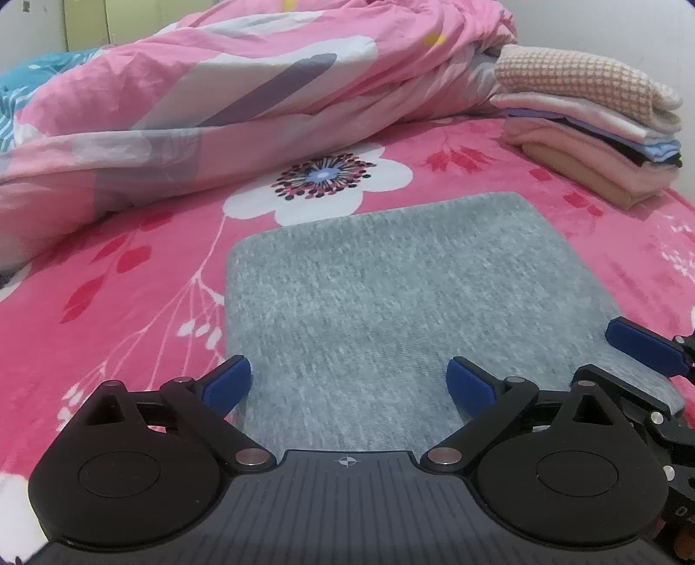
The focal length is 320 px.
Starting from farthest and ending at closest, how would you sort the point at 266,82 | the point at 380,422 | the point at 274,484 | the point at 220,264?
the point at 266,82, the point at 220,264, the point at 380,422, the point at 274,484

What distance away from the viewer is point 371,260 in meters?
0.192

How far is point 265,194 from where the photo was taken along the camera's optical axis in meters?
0.397

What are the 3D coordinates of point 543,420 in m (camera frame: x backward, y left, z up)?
(-0.079, -0.059, -0.041)

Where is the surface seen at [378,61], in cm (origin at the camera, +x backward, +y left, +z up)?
(-39.6, -4.3, 33.0)

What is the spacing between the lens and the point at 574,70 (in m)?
0.297

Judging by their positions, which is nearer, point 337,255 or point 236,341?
point 236,341

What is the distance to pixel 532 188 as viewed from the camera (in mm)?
382

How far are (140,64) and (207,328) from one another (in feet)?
1.106

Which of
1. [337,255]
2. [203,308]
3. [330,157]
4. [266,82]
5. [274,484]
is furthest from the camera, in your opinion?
[330,157]

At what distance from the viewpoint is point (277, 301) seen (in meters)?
0.179

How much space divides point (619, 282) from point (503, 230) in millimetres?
149

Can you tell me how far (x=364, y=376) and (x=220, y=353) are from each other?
0.379 ft

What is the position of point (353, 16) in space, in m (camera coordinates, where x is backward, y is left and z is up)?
(-0.419, -0.008, 0.463)

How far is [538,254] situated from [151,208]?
0.480 meters

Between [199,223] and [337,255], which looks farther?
[199,223]

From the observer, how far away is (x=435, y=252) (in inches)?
7.55

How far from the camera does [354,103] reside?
436 mm

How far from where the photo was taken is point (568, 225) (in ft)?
0.982

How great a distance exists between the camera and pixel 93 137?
0.282 metres

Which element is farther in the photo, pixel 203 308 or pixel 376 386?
pixel 203 308

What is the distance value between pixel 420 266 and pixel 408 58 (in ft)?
1.472

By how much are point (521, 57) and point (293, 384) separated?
57.7cm
